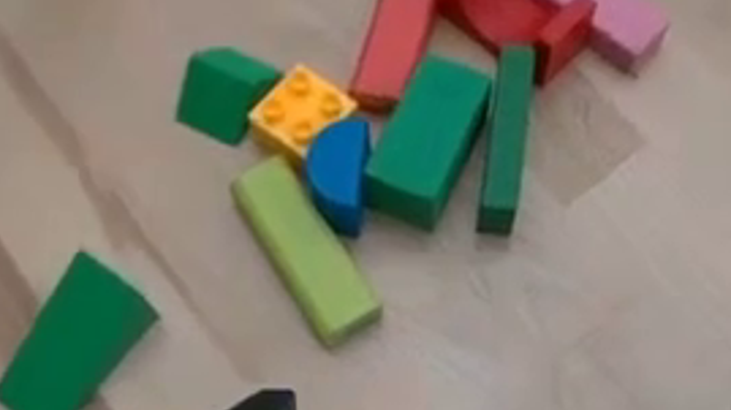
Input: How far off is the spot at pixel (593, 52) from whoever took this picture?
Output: Depth: 38.5 cm.
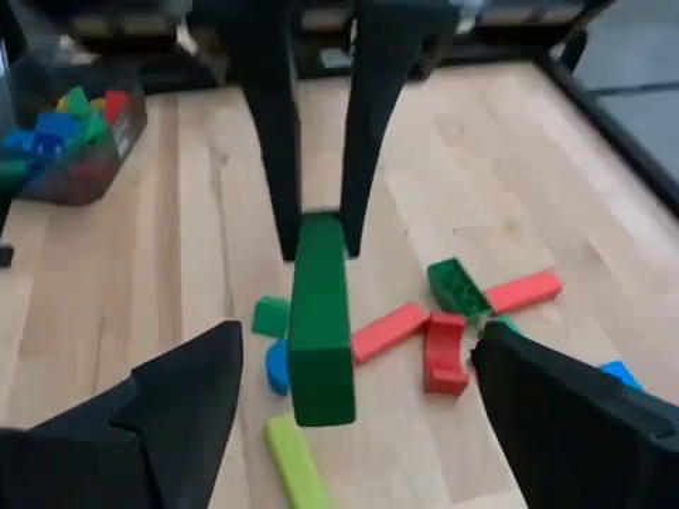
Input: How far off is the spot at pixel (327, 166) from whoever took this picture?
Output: Depth: 55.6 cm.
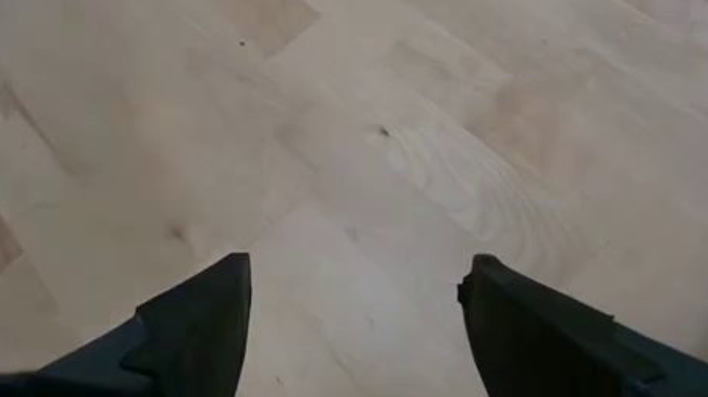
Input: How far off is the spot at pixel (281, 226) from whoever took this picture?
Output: Depth: 27.9 cm.
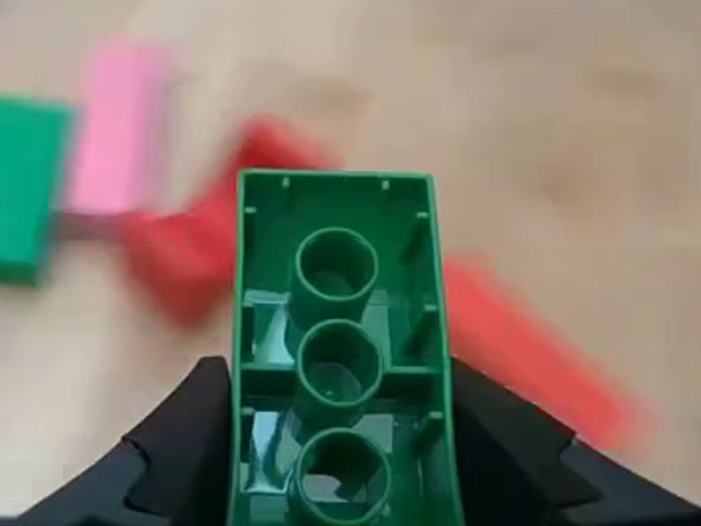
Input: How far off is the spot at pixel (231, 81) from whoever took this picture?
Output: Depth: 24.0 cm.
